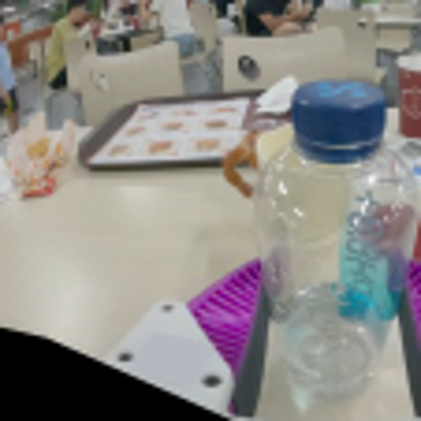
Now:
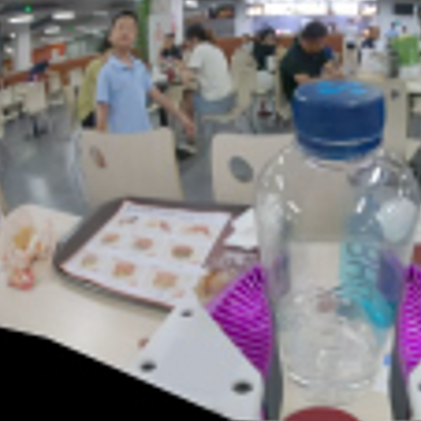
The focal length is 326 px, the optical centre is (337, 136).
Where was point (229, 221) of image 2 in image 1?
[251, 102]
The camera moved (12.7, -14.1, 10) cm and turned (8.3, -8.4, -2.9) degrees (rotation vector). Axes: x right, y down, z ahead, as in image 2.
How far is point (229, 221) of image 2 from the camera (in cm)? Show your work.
Match in image 1: (251, 102)
Lens distortion: too large to triangulate
Estimated depth ~ 57.9 cm
